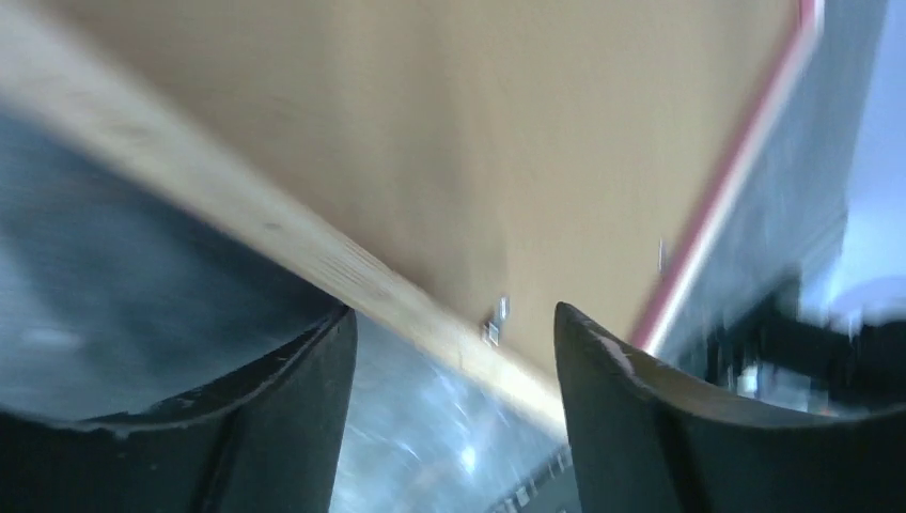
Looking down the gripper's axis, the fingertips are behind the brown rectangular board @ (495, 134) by 0.07 metres.
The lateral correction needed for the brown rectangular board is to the right.
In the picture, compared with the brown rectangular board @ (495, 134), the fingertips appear lower.
